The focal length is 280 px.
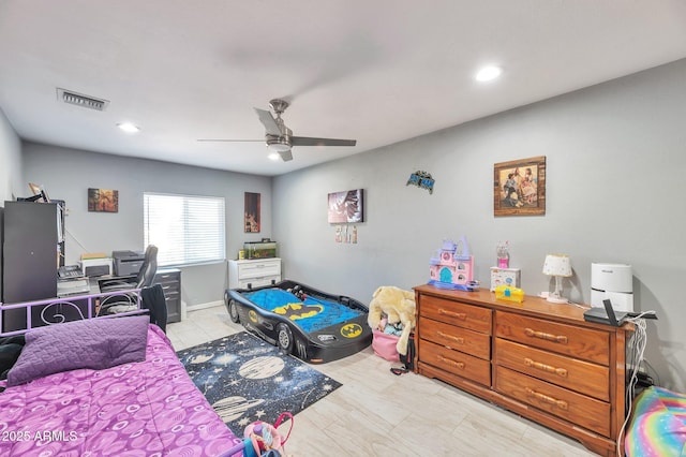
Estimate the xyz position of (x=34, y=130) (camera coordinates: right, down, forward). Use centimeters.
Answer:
(-338, -108, 304)

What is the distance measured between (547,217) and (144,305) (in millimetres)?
3749

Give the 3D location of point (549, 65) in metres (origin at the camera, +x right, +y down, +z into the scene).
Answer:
(1.40, -1.10, 1.88)

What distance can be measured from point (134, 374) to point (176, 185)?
12.2 feet

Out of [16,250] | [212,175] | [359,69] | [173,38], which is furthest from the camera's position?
[212,175]

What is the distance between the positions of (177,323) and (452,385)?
3869mm

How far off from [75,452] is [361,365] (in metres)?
2.23

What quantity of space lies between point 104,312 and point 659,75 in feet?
17.3

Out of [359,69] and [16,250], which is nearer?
[359,69]

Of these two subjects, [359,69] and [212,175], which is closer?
[359,69]

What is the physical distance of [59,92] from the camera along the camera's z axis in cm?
218

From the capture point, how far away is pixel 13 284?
2242mm

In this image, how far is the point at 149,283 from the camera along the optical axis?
325 centimetres

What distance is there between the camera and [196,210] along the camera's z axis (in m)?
4.95

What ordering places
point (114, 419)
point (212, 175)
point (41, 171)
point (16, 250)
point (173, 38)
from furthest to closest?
1. point (212, 175)
2. point (41, 171)
3. point (16, 250)
4. point (173, 38)
5. point (114, 419)

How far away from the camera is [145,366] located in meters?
1.78

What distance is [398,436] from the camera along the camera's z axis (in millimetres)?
1922

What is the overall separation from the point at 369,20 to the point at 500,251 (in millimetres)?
2229

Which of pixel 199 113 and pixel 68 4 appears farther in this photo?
pixel 199 113

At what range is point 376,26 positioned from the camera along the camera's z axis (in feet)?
4.91

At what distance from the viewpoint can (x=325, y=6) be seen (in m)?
1.36

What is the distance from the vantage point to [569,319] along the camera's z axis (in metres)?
1.87

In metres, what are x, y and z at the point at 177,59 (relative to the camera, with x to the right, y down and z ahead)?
(-1.06, -1.08, 1.78)
